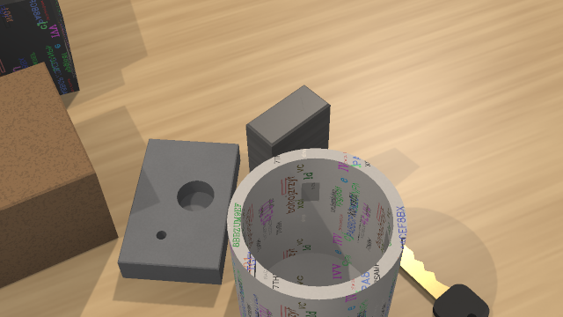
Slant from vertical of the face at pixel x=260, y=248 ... 1 degree
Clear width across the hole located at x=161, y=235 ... 4 mm
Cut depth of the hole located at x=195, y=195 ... 9 mm
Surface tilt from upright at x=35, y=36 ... 0 degrees
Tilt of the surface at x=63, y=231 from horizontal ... 90 degrees
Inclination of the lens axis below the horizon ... 52 degrees
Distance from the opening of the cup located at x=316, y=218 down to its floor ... 66 mm
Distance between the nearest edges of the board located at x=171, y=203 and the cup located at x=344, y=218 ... 10 mm
